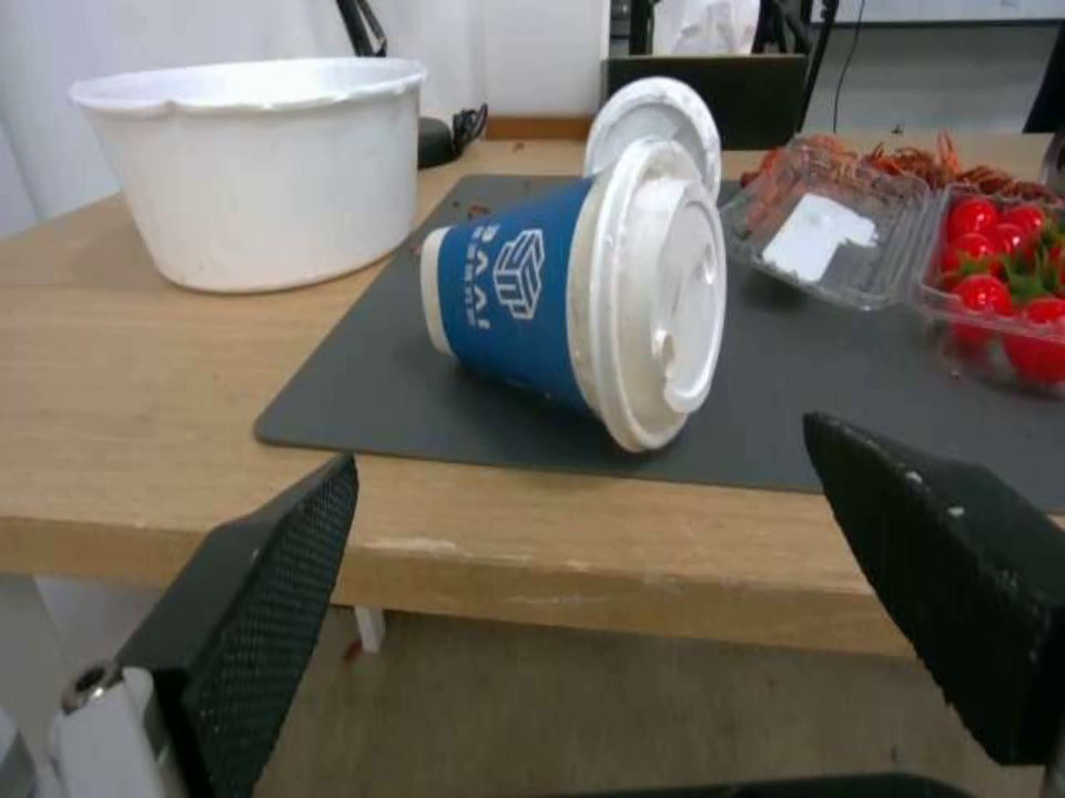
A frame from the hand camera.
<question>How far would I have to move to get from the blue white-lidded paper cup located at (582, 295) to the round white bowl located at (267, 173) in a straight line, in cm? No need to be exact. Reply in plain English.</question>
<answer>I get 24 cm.</answer>
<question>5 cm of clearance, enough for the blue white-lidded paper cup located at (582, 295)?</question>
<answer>No.</answer>
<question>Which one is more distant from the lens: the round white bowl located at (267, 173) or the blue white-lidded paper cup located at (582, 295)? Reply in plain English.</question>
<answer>the round white bowl</answer>
